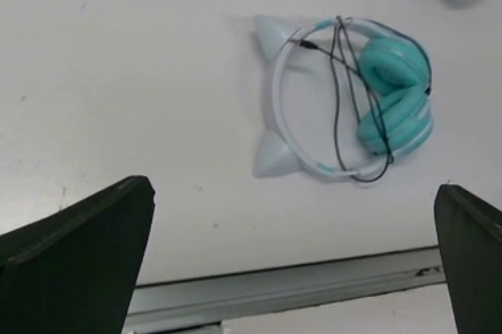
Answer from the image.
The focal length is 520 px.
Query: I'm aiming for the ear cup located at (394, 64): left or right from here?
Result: Right, no doubt.
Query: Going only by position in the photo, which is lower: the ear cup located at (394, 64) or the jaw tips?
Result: In the photo, the jaw tips appear lower than the ear cup located at (394, 64).
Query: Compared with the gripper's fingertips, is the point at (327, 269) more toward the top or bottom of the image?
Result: The point at (327, 269) is nearer the bottom of the image than the gripper's fingertips.
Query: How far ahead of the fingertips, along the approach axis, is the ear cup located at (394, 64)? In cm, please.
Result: 34.0 centimeters in the pointing direction.
